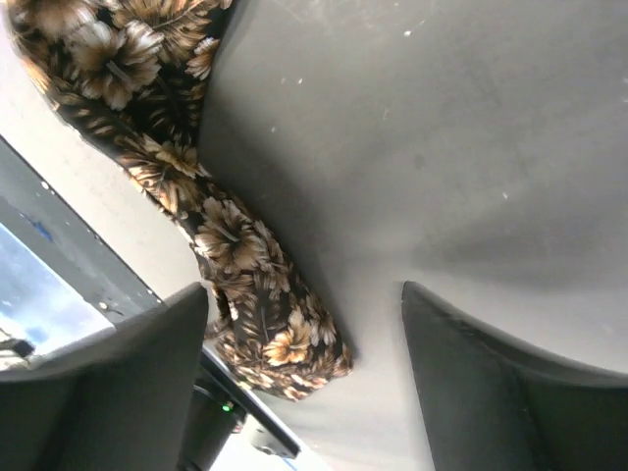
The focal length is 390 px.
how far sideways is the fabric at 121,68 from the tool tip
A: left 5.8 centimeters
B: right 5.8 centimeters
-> A: left 5.8 centimeters
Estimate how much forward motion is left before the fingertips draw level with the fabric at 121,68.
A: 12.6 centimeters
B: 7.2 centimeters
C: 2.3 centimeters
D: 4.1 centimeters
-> D: 4.1 centimeters
